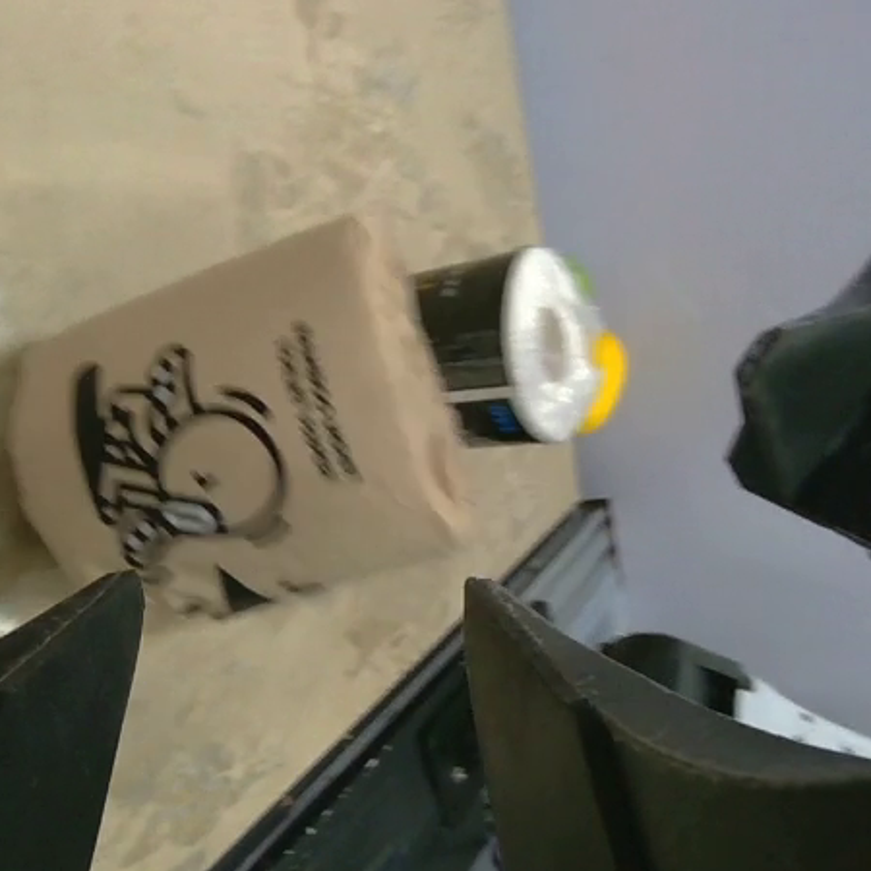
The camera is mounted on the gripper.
How far is the tan paper towel roll from me, looking through this camera, in inches? -> ~7.6 inches.
With a tolerance of 0.4 inches, is the gripper pointed at the tan paper towel roll? -> No.
